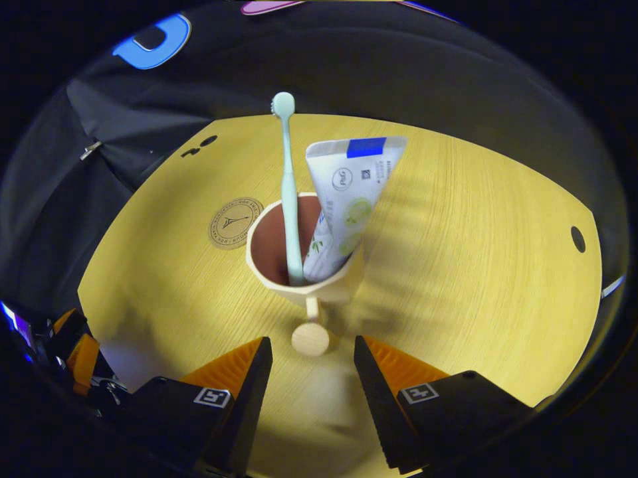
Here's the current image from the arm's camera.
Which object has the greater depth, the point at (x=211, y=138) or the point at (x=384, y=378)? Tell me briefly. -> The more distant is the point at (x=211, y=138).
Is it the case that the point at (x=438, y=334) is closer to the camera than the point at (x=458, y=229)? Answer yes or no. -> yes
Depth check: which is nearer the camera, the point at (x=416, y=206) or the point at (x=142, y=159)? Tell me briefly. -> The point at (x=416, y=206).
